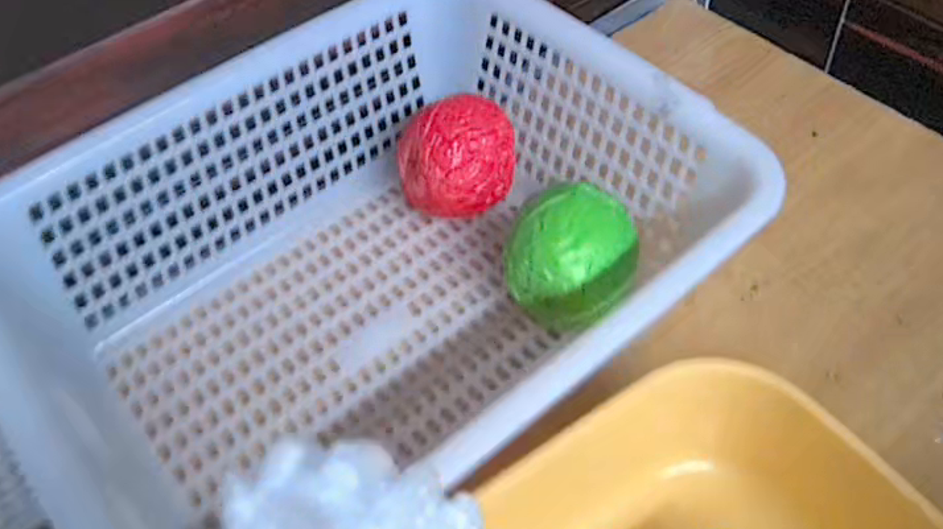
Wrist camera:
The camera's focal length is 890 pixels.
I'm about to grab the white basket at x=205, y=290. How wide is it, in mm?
About 338 millimetres.
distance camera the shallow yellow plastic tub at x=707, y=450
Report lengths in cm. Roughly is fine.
Depth: 42 centimetres.
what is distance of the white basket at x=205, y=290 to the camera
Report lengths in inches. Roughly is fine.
Its depth is about 20 inches.
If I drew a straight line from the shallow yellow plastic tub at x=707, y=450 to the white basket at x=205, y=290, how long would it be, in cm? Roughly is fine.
About 28 centimetres apart.
